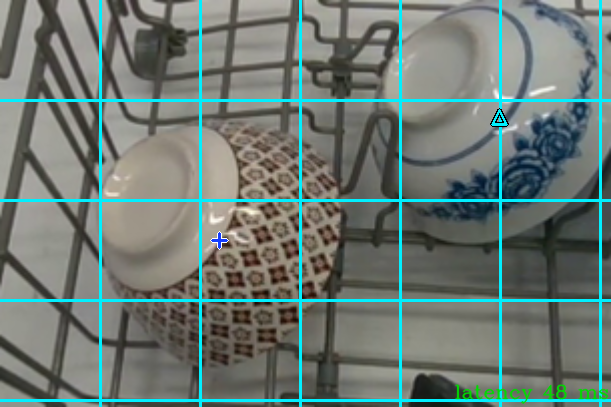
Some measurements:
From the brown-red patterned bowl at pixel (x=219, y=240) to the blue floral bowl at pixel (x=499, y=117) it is 132 mm.
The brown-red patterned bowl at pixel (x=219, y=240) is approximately 90 mm in width.
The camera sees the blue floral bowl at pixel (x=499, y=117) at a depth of 299 mm.
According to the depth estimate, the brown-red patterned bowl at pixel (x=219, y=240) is 253 mm from the camera.
